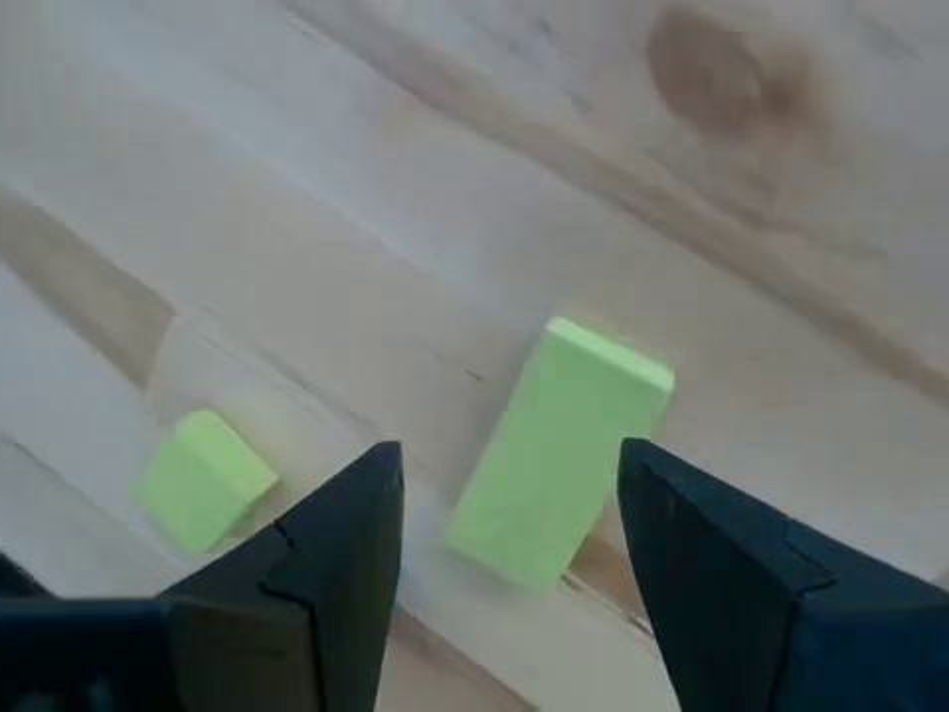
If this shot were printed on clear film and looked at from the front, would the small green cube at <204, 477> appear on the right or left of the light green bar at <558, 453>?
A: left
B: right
A
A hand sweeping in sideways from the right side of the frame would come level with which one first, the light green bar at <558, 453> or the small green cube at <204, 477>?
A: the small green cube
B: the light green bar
B
